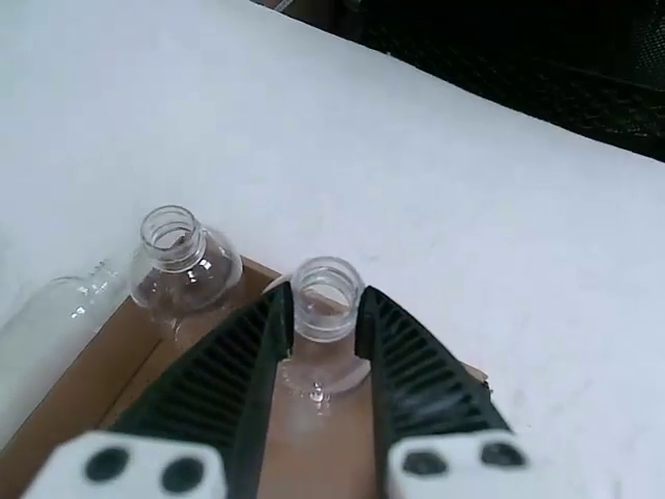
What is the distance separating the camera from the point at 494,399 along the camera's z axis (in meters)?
0.26

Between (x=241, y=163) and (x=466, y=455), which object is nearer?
(x=466, y=455)

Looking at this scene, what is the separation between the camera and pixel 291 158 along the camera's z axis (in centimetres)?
34.7

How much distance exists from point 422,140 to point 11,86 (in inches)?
12.79

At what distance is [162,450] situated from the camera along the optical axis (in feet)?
0.24

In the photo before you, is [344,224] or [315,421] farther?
[344,224]

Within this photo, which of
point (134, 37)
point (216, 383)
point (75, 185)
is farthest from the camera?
point (134, 37)

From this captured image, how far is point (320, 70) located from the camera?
1.357 feet

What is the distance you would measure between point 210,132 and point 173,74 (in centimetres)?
8.0

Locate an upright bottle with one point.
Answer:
(327, 282)

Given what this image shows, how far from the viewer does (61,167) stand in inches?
12.56

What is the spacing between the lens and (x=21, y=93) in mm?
362

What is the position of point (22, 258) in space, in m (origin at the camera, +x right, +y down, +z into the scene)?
(-0.188, 0.005, 0.275)

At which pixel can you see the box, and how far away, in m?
(87, 379), 0.196 m

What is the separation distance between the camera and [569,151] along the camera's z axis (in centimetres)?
38.6

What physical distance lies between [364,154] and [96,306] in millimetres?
210

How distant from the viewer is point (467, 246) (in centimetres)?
31.7

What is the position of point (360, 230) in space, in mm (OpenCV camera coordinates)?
(12, -13, 315)

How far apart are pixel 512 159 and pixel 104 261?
0.30 metres
